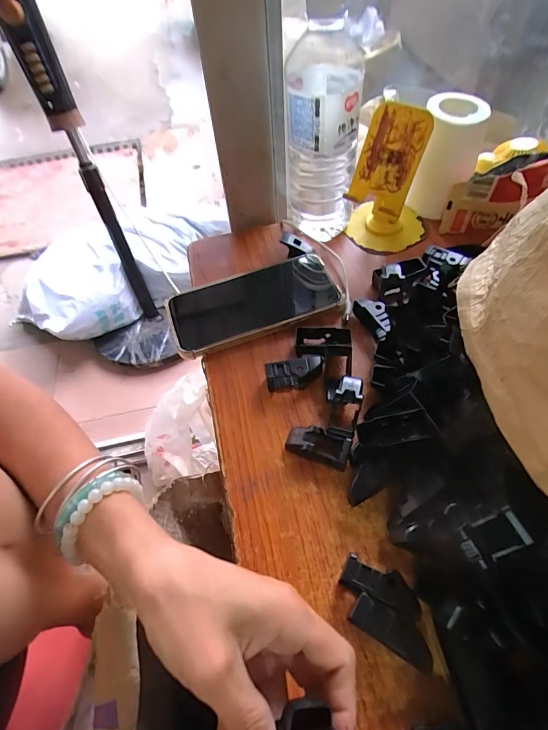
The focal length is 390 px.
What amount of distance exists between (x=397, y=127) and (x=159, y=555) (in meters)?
0.403

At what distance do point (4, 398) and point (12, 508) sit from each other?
2.91 inches

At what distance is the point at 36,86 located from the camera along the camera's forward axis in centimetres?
80.4

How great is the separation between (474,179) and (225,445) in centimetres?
36.4

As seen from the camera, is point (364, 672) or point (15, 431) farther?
point (15, 431)

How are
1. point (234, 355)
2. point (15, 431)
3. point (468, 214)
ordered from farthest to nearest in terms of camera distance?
point (468, 214) > point (234, 355) > point (15, 431)

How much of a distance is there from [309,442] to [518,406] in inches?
5.70

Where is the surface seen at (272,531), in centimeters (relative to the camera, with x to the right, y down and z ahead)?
(-0.1, 11.9, 27.7)

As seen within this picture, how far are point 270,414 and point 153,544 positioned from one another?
14.9 centimetres

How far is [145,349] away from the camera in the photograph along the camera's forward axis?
108.8 centimetres

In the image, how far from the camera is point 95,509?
220 millimetres

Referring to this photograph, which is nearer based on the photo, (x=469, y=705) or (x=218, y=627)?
(x=218, y=627)

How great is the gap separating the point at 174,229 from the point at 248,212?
71.9 cm

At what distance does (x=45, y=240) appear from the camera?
55.16 inches

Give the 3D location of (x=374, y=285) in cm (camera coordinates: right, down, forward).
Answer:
(10.5, -8.3, 40.7)

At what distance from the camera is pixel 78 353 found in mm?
1105

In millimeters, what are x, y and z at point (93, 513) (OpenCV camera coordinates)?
(-102, 84, 218)

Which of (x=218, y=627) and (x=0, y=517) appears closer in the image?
(x=218, y=627)

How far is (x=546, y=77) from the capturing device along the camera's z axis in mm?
866

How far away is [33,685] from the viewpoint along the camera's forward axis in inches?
14.70

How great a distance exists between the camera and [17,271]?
53.29 inches

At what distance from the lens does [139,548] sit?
0.201 metres

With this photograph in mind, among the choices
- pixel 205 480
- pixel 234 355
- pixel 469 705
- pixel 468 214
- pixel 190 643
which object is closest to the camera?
pixel 190 643
